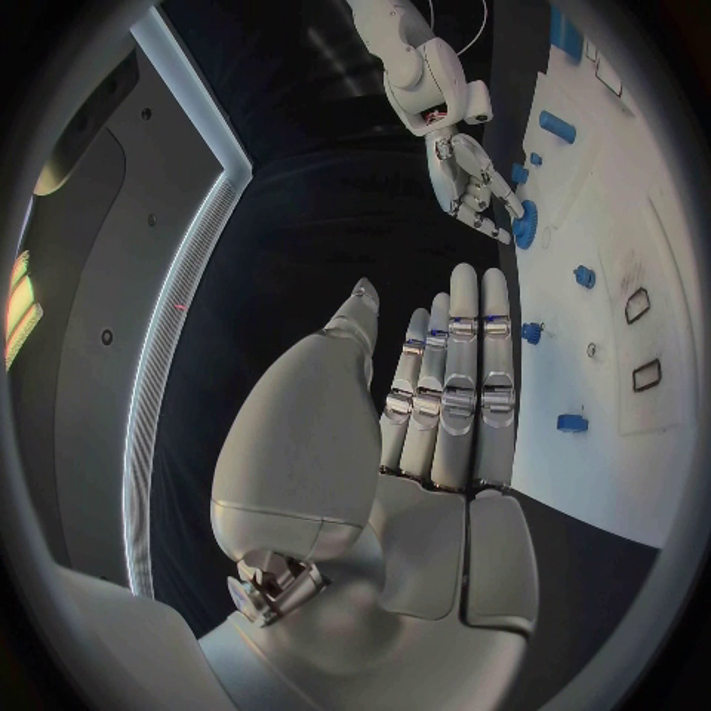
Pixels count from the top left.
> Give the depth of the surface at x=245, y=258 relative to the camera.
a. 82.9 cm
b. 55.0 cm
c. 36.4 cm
a
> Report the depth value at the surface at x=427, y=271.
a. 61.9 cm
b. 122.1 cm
a
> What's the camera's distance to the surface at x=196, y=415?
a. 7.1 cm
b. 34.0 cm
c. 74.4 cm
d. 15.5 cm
c
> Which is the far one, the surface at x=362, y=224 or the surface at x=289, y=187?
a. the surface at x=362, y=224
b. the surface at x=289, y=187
b
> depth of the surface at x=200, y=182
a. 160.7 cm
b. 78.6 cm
b
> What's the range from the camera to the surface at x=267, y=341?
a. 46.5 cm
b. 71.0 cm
b
